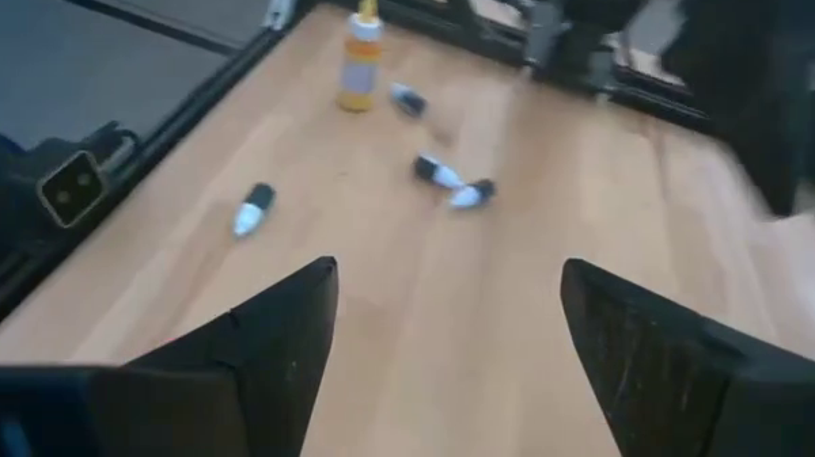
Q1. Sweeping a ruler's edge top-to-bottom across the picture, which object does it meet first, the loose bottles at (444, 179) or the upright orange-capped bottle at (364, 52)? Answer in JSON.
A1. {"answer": "the upright orange-capped bottle"}

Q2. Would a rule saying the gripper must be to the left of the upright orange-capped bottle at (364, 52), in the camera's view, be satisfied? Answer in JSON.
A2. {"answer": "no"}

